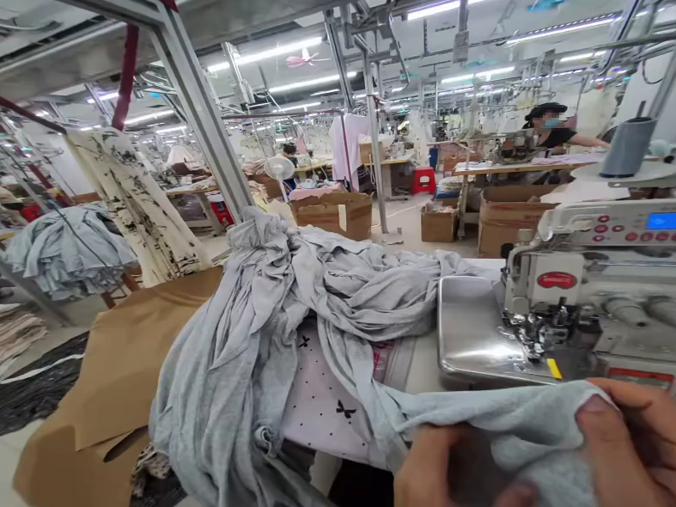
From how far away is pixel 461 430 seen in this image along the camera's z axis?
240mm

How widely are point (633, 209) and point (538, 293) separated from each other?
166 millimetres

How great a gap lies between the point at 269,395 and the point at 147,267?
0.469 metres

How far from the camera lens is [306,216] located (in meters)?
2.198

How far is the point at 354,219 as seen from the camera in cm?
218.2

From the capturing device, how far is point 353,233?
88.68 inches

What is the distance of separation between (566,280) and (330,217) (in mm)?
1887

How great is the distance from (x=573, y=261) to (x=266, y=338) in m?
0.464

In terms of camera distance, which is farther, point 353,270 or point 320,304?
point 353,270

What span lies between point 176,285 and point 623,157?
1.021 meters

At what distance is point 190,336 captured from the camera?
46.7 centimetres

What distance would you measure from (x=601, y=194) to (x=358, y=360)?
2.212 m

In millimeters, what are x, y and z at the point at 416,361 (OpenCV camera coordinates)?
(124, 223, 437)

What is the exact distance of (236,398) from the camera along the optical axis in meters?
0.368

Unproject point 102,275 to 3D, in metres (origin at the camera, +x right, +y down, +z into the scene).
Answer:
(-1.436, 0.174, 1.692)

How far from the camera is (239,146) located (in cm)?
528.8

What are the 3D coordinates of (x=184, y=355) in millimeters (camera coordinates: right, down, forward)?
(-238, 208, 438)

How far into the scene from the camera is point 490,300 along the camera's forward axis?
0.418m

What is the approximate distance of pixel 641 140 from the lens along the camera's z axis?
39.7 centimetres
